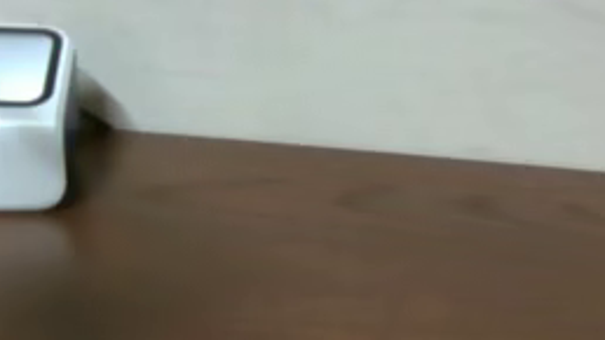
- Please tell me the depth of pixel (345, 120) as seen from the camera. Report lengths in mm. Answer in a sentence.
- In camera coordinates, pixel (345, 120) has a depth of 610 millimeters.
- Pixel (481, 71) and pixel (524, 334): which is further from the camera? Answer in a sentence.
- In this photo, of pixel (481, 71) and pixel (524, 334), the more distant one is pixel (481, 71).
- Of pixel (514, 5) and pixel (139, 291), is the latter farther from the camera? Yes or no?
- No
